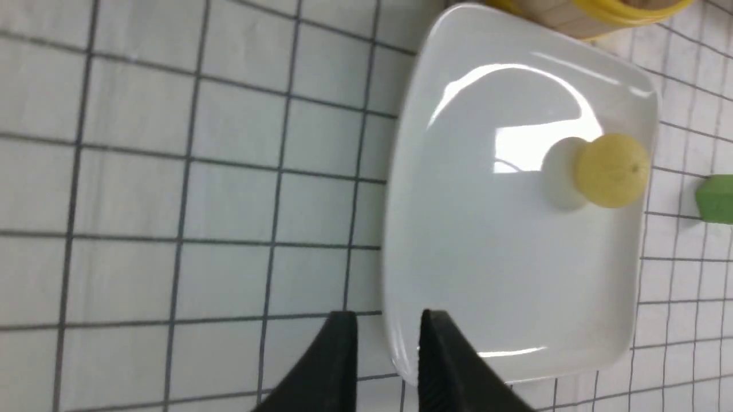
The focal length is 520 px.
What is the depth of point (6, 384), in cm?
22.9
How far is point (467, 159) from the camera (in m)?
0.341
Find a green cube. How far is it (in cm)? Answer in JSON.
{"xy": [716, 198], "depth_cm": 47.8}
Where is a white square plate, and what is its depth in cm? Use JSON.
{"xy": [486, 246], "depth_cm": 35.6}
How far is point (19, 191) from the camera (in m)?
0.227
